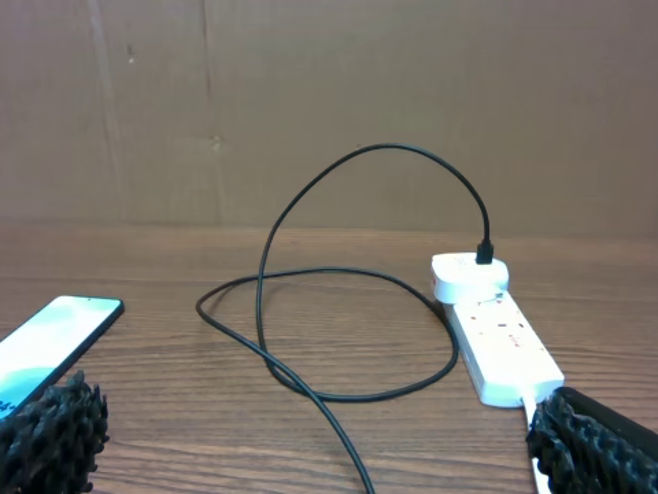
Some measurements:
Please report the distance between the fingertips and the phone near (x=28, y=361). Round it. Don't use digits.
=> thirty-seven centimetres
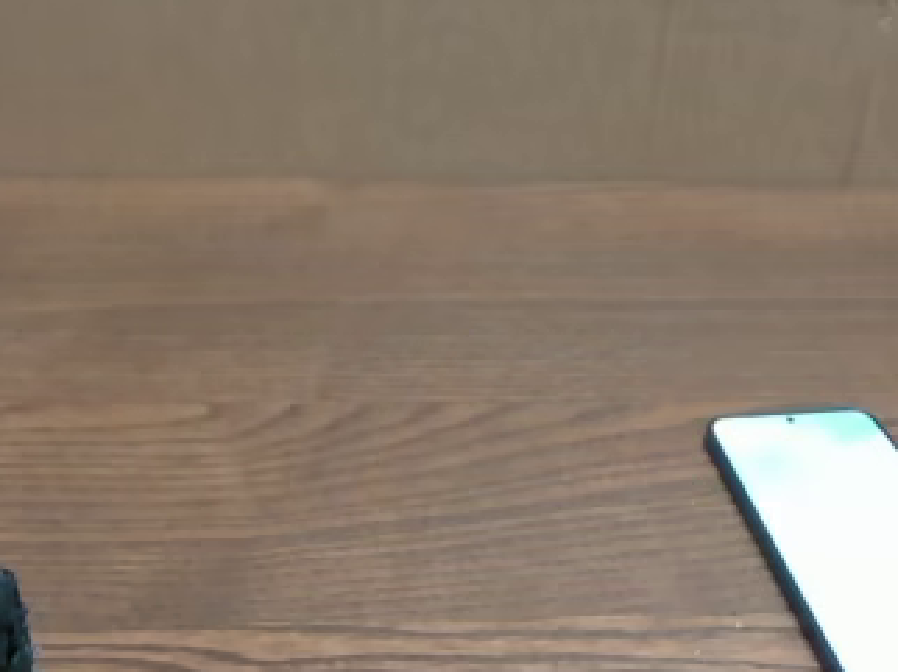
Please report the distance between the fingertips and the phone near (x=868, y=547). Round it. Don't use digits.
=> twenty-eight centimetres
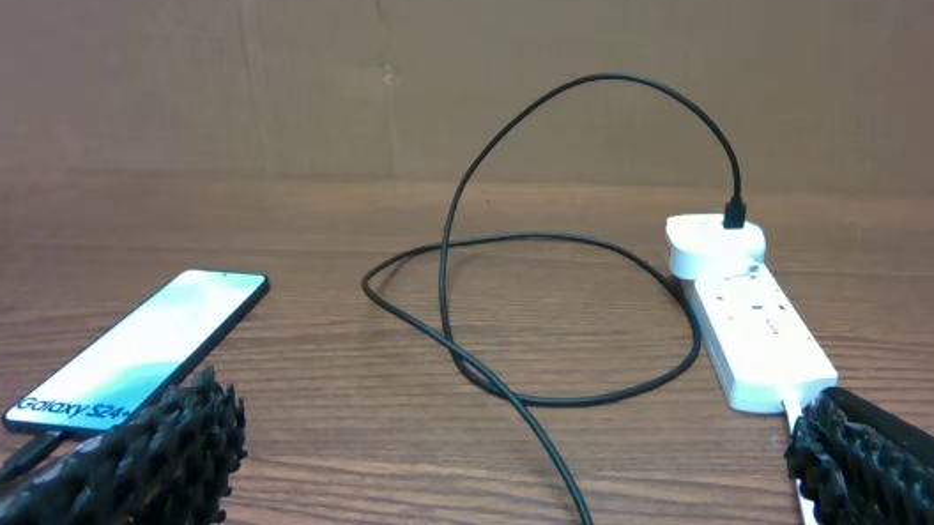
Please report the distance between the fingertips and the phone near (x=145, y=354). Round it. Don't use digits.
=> thirty-seven centimetres
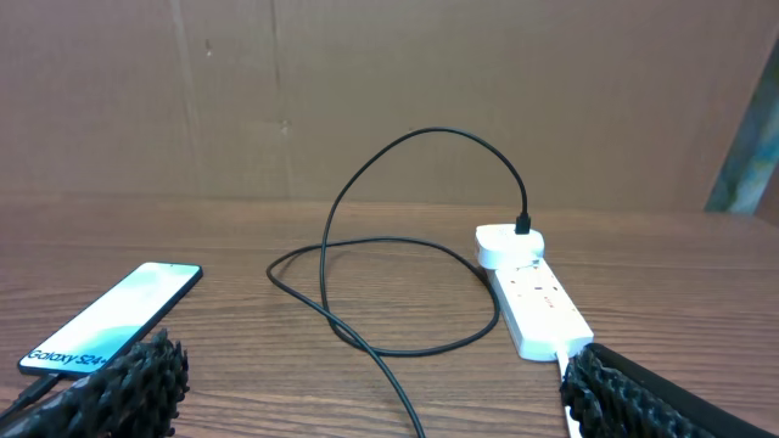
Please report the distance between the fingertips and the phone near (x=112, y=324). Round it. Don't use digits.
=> thirty-seven centimetres
